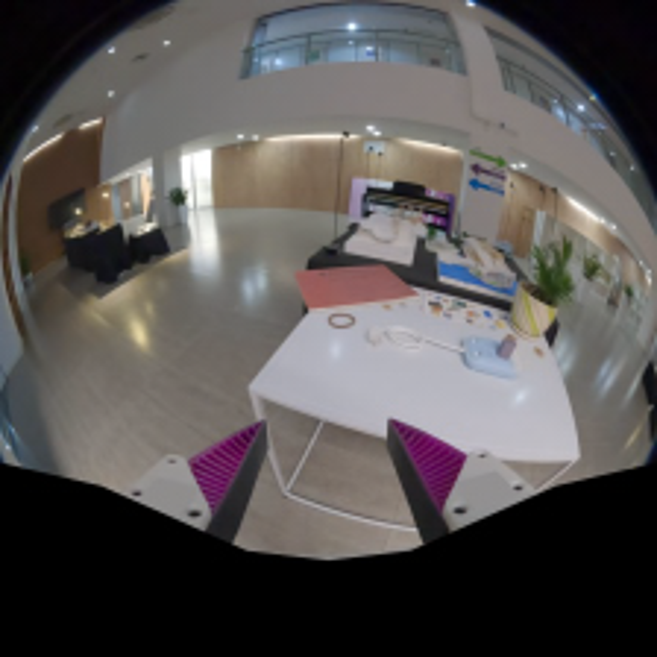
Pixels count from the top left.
Locate a glossy floor and estimate the distance from the camera (cm).
(162, 338), 184.9 cm
how far away is the point at (520, 247) from the camera in this shot
Around 476.9 cm.
distance camera the red board
Close to 84.1 cm.
Estimate how far from the lens the white table at (353, 397) is.
49.0 cm from the camera.
